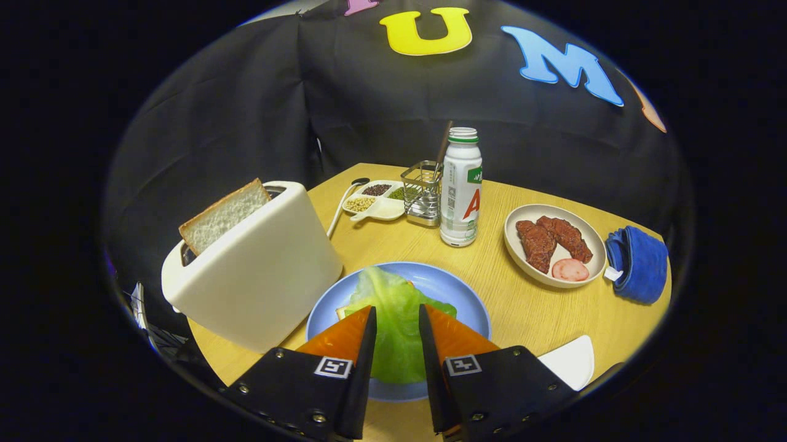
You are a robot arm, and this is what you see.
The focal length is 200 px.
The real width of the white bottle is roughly 5 cm.
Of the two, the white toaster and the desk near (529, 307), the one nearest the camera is the white toaster.
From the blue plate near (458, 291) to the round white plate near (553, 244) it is 19 cm.
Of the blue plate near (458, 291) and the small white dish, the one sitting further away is the small white dish.
